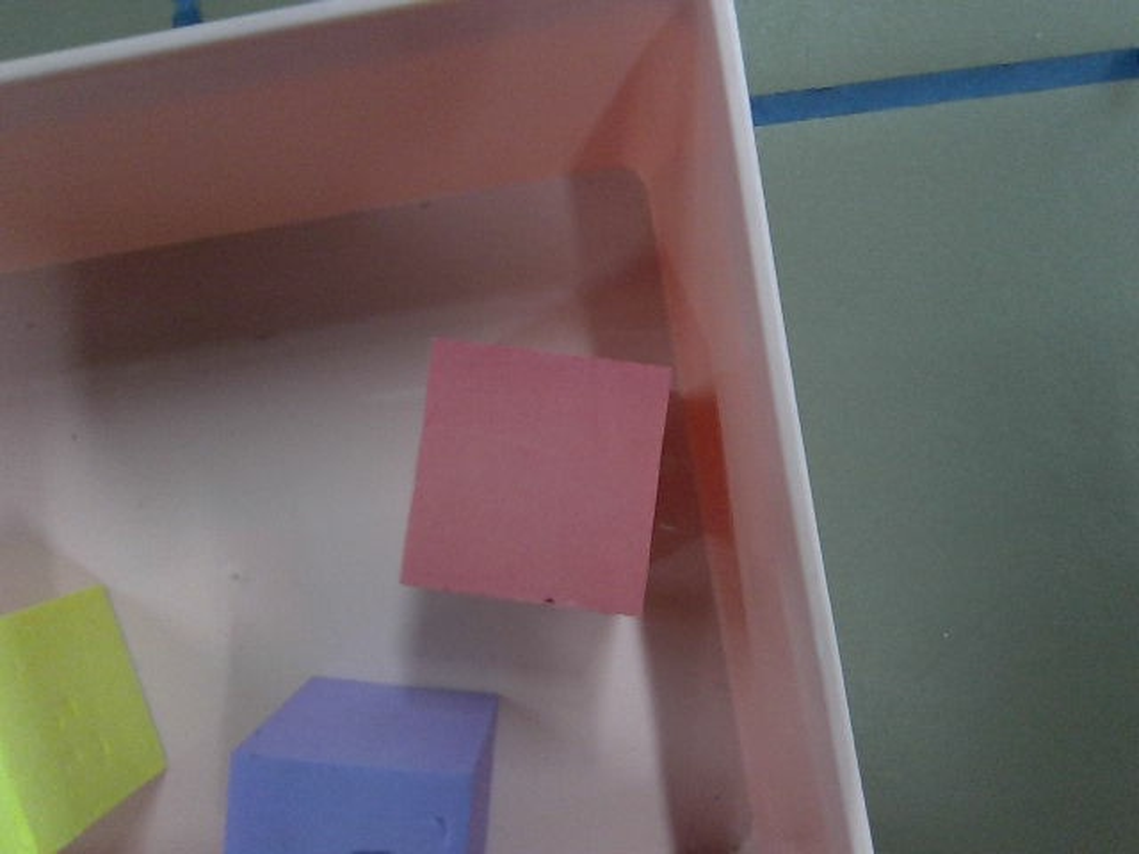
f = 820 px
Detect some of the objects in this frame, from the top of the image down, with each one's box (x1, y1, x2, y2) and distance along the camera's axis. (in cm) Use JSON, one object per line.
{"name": "white plastic bin", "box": [0, 0, 870, 854], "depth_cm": 26.8}
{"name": "red cube", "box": [402, 342, 671, 616], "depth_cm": 20.5}
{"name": "yellow cube", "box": [0, 587, 166, 854], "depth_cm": 23.3}
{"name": "blue cube", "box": [226, 678, 497, 854], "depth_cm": 20.3}

